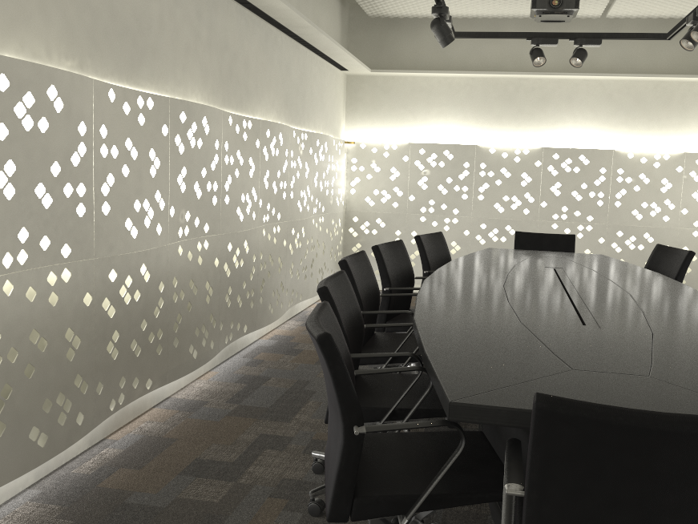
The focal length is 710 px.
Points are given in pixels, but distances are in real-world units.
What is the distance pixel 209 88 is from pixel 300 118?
1.66 metres

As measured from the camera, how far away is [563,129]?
6.33 metres

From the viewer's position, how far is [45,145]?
234 cm

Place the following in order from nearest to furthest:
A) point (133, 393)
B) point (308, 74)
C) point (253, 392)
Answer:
point (133, 393) → point (253, 392) → point (308, 74)

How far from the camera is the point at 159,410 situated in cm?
327

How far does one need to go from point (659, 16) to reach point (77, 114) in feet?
16.4

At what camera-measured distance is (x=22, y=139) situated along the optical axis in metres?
2.22

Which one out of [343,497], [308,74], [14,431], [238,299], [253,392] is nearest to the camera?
[343,497]

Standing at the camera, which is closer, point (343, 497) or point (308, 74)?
point (343, 497)

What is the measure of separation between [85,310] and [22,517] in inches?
28.6

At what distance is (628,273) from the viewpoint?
3.64 m

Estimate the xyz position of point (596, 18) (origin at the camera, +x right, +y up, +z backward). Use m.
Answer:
(2.17, 2.14, -6.17)

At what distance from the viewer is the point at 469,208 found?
21.2 ft

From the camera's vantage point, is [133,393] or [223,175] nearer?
[133,393]

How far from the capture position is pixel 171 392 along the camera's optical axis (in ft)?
11.5

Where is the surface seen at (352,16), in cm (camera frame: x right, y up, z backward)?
(3, 229, -662)

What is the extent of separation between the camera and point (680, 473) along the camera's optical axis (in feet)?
3.79

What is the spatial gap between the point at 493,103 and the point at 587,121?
853 millimetres

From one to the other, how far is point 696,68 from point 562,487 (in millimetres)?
5851

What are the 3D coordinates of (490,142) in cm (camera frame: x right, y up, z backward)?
(130, 110, -648)

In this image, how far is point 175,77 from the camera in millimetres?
3327

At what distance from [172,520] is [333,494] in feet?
2.85
